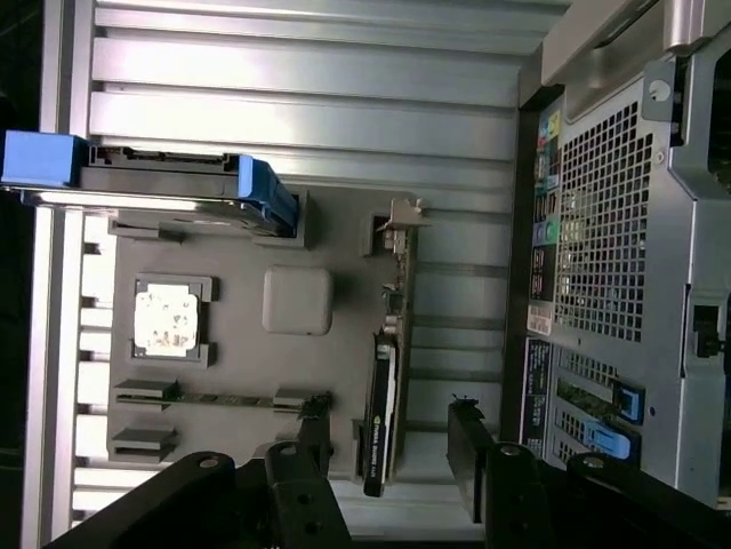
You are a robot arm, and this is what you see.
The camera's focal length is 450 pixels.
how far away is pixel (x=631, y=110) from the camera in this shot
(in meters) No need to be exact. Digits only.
0.21

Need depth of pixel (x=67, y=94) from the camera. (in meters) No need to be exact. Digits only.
0.33

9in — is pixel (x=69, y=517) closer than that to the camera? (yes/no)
no

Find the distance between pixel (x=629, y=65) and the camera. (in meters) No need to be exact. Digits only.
0.24

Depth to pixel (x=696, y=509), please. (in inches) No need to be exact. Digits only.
3

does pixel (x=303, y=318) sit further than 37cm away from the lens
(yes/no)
no

